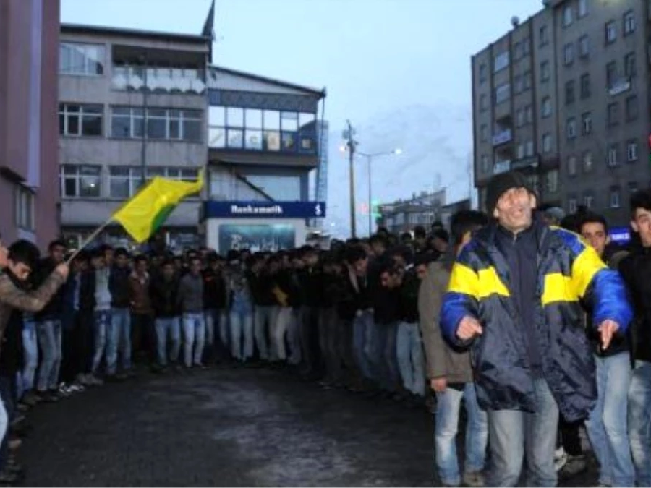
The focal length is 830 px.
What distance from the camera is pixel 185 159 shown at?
50434mm

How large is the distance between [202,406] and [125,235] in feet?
117

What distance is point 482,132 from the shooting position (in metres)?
77.6

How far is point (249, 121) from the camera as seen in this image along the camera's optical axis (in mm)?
56262

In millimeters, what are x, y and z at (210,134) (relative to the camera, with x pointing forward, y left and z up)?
(55229, 7677, 7273)

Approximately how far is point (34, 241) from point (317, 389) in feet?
38.0

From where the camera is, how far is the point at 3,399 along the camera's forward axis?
718cm

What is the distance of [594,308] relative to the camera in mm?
4114

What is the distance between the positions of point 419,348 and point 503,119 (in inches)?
2632

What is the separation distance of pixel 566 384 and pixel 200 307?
39.6ft

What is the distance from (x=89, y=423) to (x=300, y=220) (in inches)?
779

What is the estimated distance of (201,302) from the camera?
1569 centimetres

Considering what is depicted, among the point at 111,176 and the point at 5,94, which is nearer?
the point at 5,94

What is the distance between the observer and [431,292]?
6.65m

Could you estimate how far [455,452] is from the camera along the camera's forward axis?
20.3ft

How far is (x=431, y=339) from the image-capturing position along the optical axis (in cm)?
639

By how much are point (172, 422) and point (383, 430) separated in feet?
8.48

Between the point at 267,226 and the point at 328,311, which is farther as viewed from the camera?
the point at 267,226

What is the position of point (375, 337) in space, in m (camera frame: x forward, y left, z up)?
(10.99, -0.67, -1.25)

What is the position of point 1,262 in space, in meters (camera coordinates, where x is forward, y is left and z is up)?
(6.76, 2.62, -0.15)

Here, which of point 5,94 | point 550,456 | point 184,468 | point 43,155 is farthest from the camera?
point 43,155

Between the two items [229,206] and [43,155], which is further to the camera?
[229,206]

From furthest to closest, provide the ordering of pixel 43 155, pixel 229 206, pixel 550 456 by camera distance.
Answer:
pixel 229 206, pixel 43 155, pixel 550 456
